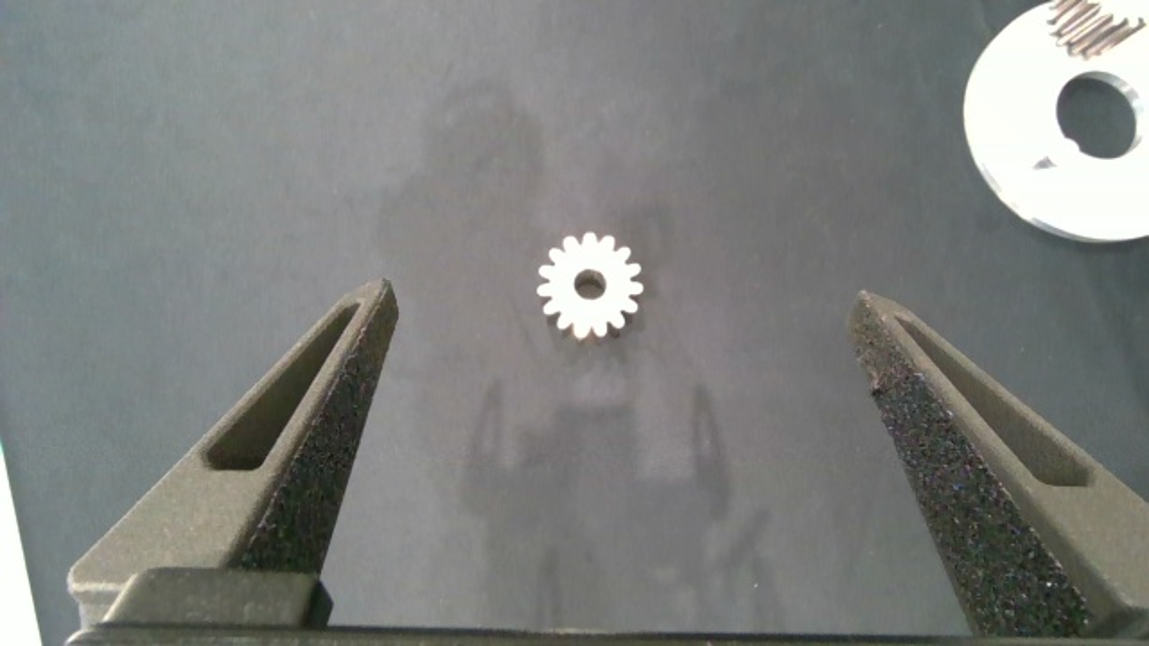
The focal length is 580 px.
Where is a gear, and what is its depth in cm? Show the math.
Pixel: (593, 288)
Opposite edges: (557, 248), (623, 323)
Size in pixels = √((623 - 557)² + (323 - 248)²) = 100 px
Physical size ≈ 4.8 cm
Depth = focal length · physical size / size in pixels = 580 · 4.8 / 100 = 27.8 cm
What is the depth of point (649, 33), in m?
0.329
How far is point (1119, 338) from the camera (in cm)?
30.9
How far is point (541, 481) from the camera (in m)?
0.298
